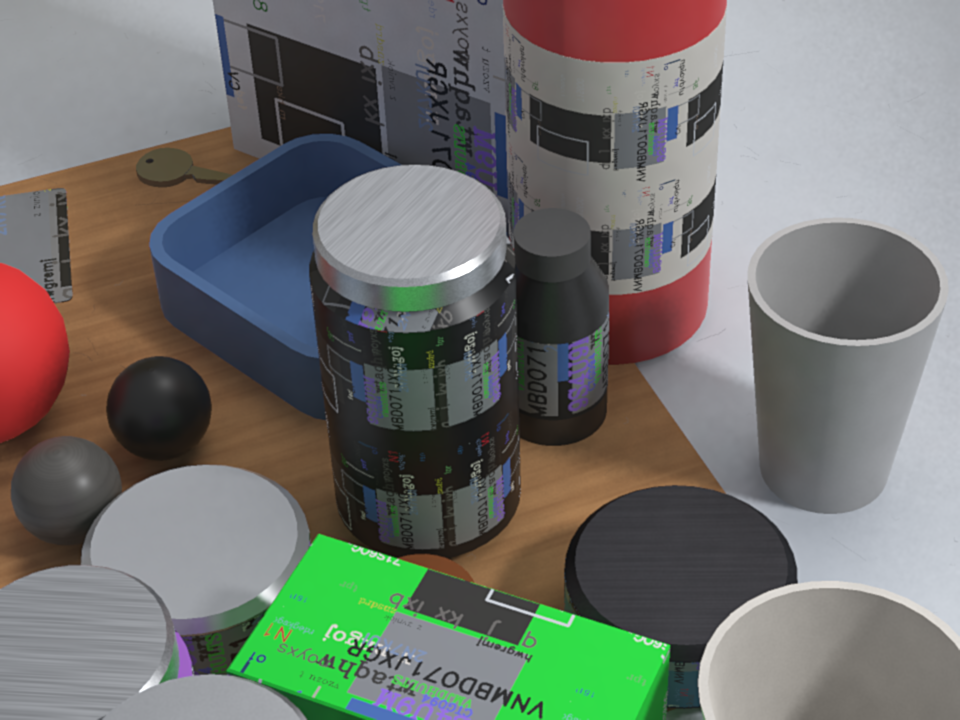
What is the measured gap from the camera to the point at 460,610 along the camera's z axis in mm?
640

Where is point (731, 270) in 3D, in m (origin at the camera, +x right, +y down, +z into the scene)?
(0.115, -0.041, 0.883)

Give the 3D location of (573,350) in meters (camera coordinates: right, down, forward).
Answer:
(0.037, -0.004, 0.766)

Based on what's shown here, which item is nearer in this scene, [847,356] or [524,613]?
[524,613]

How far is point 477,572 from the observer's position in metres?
0.751

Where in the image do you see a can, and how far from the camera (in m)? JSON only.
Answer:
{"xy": [674, 570], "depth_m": 0.702}

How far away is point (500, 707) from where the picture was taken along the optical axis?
61.0 cm

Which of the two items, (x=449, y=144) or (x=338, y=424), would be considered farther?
(x=449, y=144)

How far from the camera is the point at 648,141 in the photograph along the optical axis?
2.484 ft

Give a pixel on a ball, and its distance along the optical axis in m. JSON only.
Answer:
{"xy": [63, 488], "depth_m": 0.739}

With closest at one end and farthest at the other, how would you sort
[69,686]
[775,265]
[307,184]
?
[69,686]
[775,265]
[307,184]

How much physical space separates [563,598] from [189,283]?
0.719 feet

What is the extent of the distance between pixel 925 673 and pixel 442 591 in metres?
0.160

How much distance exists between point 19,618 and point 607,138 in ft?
1.011

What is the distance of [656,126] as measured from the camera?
75.3 centimetres

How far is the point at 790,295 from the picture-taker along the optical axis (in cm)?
76.1

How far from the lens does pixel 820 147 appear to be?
950mm

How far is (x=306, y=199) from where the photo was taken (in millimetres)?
922

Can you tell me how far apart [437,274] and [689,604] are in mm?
150
